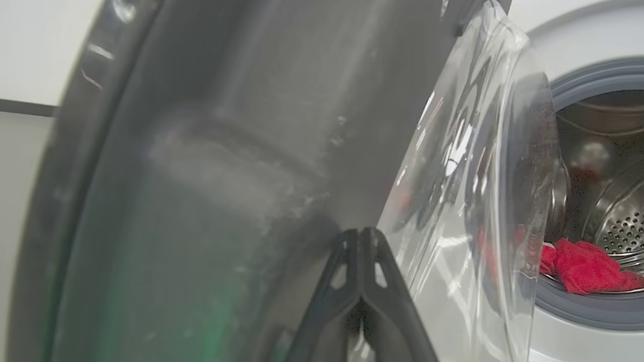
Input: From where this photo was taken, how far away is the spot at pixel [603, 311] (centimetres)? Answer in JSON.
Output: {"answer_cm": 47.8}
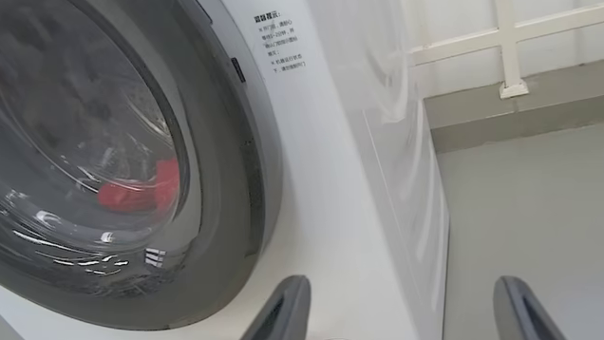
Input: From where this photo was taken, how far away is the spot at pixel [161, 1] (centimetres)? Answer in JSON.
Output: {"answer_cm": 36.0}
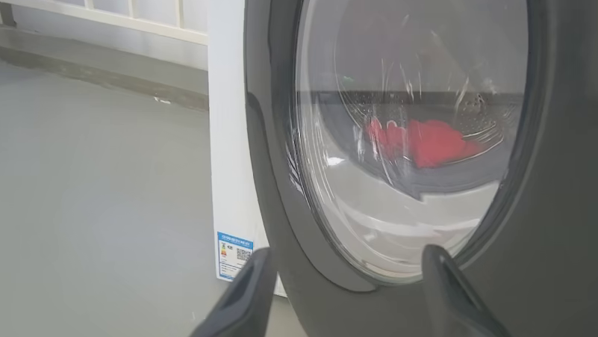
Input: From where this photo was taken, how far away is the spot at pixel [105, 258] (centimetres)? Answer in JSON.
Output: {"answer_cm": 75.2}
